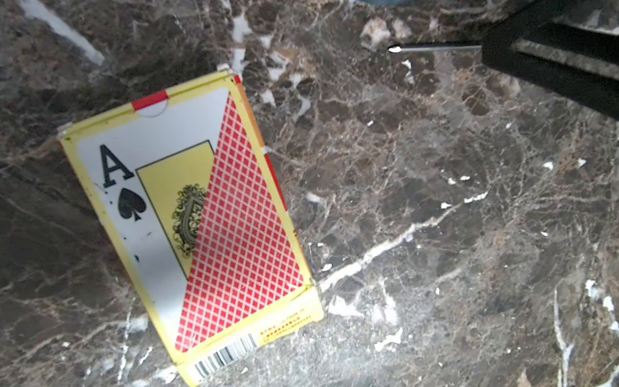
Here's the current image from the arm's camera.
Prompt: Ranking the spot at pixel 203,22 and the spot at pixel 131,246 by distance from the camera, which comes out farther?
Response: the spot at pixel 203,22

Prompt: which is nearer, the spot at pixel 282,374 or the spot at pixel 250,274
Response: the spot at pixel 250,274

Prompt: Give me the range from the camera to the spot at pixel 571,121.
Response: 23.0 centimetres

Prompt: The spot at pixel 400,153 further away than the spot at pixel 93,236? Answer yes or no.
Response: yes

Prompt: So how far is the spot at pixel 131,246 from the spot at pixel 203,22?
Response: 9.2 centimetres

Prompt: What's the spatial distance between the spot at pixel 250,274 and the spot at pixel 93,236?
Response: 6.5 centimetres

